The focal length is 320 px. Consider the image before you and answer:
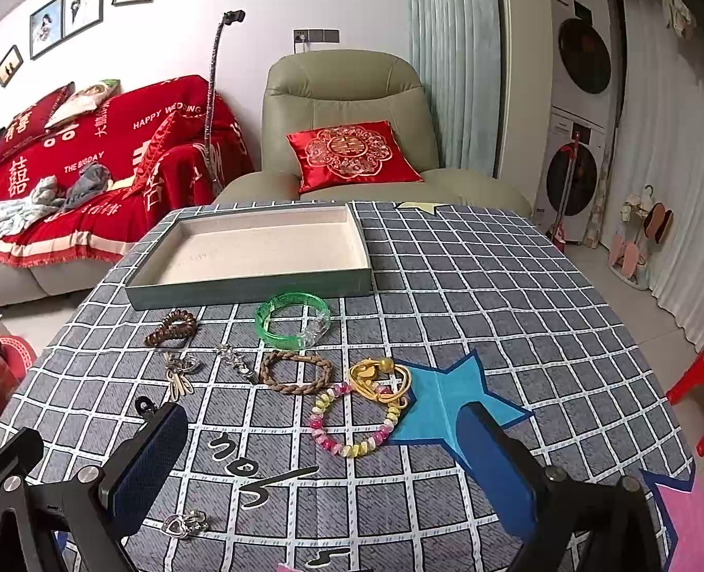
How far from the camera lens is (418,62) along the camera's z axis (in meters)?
1.42

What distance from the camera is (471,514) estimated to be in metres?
0.16

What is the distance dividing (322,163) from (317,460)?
3.250 ft

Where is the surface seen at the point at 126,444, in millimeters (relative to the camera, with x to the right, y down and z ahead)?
(-63, 44, 65)

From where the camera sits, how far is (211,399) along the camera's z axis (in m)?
0.23

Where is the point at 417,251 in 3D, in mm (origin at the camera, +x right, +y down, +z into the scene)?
(93, -49, 448)

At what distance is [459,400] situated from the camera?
242 millimetres

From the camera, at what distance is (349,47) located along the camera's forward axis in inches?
58.51

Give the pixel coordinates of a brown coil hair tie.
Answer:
[171, 328]

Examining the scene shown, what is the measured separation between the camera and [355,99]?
4.103ft

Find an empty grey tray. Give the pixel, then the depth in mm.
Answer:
[246, 287], 328 mm

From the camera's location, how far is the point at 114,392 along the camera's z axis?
224 mm

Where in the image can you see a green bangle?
(292, 318)

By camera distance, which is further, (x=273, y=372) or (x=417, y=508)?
(x=273, y=372)

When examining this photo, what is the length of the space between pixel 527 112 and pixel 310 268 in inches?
50.86

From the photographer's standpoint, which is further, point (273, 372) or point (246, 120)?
point (246, 120)

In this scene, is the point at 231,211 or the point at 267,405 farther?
the point at 231,211

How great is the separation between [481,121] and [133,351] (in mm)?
1363

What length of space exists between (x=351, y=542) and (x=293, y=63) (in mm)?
1574

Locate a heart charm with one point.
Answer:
[184, 522]

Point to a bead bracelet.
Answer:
[355, 421]

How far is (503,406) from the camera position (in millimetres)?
235

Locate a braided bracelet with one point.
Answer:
(295,371)
